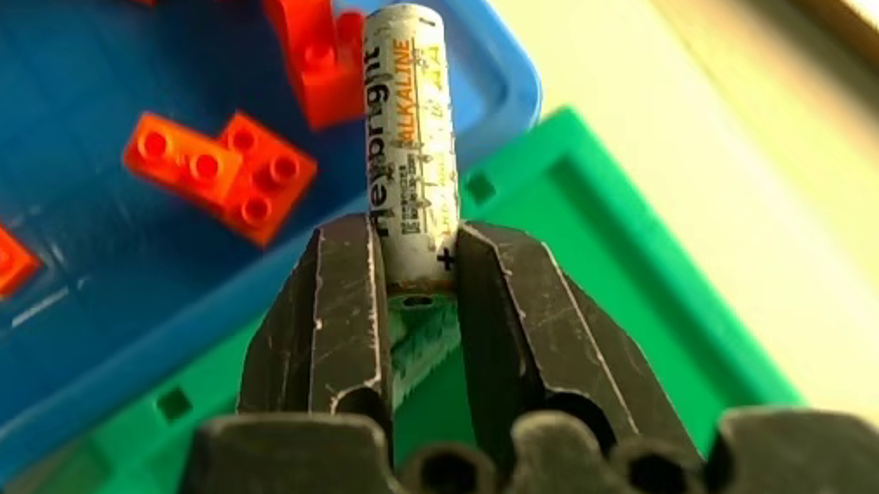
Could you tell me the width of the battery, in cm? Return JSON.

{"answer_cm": 1.5}

